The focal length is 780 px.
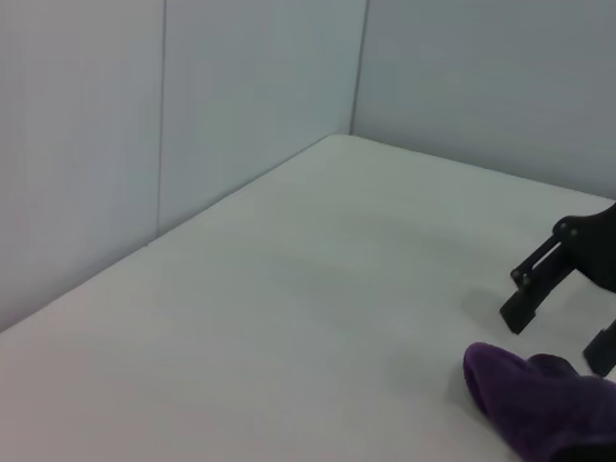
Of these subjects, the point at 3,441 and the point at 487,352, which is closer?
the point at 3,441

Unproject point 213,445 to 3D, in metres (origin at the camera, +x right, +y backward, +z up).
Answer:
(-0.052, -0.444, -0.119)

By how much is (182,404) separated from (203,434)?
0.095ft

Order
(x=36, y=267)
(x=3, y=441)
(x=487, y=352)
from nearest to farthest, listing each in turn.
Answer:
(x=3, y=441) < (x=487, y=352) < (x=36, y=267)

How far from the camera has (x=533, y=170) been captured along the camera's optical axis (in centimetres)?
93.3

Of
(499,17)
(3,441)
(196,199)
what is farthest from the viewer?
(499,17)

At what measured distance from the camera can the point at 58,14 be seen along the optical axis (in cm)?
48.1

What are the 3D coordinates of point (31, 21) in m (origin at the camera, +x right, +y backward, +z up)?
(-0.161, -0.464, 0.123)

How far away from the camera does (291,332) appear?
1.827 ft

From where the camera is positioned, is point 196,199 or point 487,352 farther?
point 196,199

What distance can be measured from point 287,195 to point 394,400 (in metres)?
0.32

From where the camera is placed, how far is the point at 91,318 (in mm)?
544

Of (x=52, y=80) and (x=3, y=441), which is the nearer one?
(x=3, y=441)

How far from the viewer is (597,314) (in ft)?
2.07

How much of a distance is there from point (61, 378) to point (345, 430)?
17.3 cm

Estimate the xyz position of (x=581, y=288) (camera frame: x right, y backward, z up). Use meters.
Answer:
(0.234, -0.671, -0.049)

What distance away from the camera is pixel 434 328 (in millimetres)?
583

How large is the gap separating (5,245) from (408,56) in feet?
1.92

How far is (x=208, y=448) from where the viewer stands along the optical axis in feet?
1.45

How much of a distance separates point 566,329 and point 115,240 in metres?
0.35

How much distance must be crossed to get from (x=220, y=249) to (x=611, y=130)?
0.49 meters

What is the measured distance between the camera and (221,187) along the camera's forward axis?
0.74 meters

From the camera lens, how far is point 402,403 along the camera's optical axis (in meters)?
0.50
